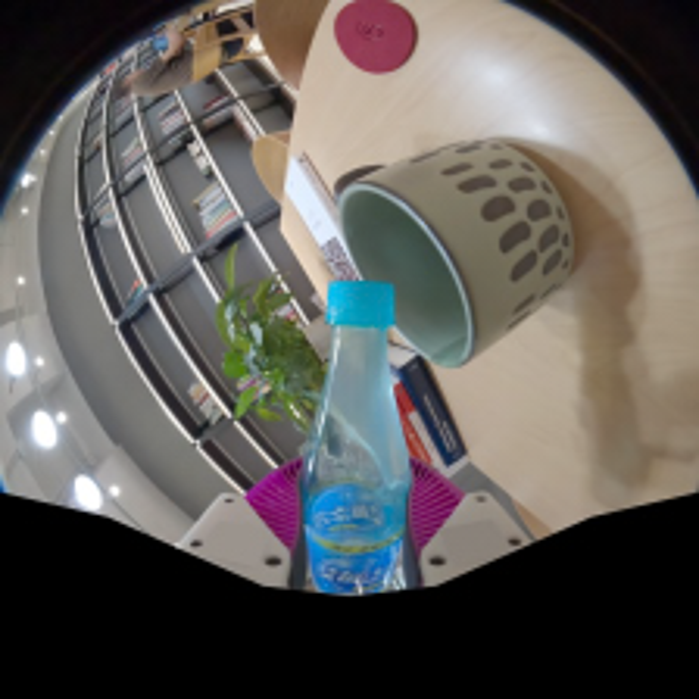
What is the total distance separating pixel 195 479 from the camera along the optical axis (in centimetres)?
205.9

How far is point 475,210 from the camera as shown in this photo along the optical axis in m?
0.077

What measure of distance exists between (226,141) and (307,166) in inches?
85.40

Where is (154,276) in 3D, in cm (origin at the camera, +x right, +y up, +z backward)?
(-151.2, 55.8, -163.5)

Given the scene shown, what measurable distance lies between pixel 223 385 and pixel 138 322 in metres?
0.902

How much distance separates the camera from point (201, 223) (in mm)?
1681

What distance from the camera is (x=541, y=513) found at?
0.279m

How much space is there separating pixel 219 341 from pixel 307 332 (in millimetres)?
1571

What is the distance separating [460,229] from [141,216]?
97.29 inches

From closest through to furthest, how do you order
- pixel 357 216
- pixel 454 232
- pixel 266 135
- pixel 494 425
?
pixel 454 232 → pixel 357 216 → pixel 494 425 → pixel 266 135

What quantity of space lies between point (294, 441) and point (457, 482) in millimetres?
1563

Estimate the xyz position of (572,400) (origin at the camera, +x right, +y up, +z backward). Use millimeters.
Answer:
(173, -41, -155)

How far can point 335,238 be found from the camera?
1.319 ft

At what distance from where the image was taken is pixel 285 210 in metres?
0.678

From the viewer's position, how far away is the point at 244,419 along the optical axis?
1.986 meters

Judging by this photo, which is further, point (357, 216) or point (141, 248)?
point (141, 248)

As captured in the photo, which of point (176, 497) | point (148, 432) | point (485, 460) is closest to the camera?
point (485, 460)

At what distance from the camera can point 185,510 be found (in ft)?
6.872

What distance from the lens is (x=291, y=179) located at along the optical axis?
15.44 inches

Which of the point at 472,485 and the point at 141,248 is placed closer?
the point at 141,248

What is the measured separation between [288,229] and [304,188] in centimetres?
45.2

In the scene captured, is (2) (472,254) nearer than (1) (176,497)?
Yes

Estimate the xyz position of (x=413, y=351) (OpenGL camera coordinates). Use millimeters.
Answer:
(104, -4, -445)
